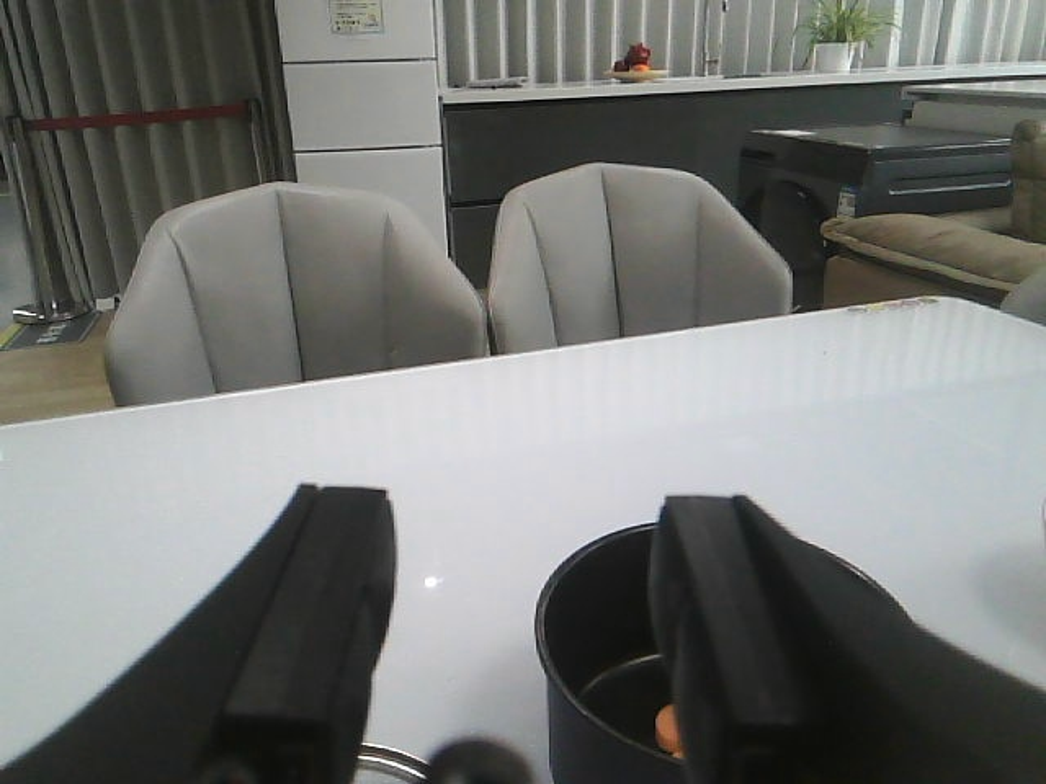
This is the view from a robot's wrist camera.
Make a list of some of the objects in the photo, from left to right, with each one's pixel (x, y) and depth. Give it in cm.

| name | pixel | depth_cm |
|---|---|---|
| gray upholstered chair | [270, 283] | 113.3 |
| gray upholstered chair | [590, 252] | 126.8 |
| black round pot | [608, 683] | 44.6 |
| orange object | [667, 737] | 40.4 |
| black cabinet | [791, 182] | 223.0 |
| brown cushion | [930, 245] | 173.0 |
| brown cushion | [992, 219] | 203.9 |

